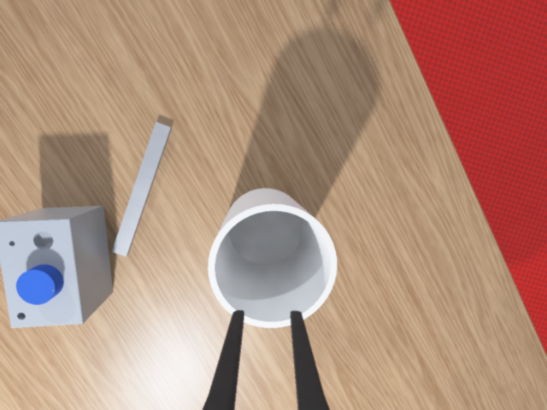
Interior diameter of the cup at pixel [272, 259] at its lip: 3 inches
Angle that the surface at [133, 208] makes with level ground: 0 deg
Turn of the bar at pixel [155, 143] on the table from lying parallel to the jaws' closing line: 69 deg
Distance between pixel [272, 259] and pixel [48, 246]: 7 inches
